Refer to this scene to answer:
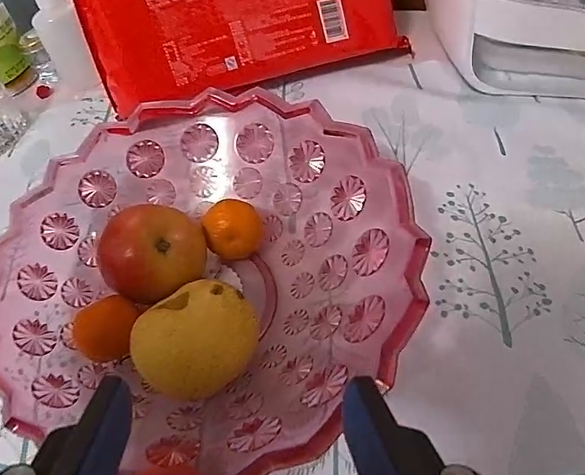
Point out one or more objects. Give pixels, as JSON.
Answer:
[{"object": "pink glass bowl", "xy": [380, 227]}]

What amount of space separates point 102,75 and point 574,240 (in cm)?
42.6

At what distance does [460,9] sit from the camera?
0.347 meters

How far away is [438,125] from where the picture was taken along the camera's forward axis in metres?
0.388

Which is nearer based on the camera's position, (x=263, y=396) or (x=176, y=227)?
(x=263, y=396)

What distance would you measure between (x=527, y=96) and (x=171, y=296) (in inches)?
14.82

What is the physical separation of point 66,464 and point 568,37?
0.428m

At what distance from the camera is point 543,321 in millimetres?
278

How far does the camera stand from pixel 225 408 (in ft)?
0.803

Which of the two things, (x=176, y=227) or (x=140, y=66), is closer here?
(x=176, y=227)

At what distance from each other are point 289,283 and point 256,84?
0.733 feet

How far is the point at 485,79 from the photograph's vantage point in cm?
39.2

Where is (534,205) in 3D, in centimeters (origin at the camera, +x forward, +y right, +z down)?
(33.1, 19.1, -2.7)

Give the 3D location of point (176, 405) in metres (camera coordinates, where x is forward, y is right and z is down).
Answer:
(0.250, -0.065, 0.097)

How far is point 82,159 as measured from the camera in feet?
1.049

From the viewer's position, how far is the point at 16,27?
0.472m

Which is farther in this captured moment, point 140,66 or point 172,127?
point 140,66

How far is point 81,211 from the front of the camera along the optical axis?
31.7cm
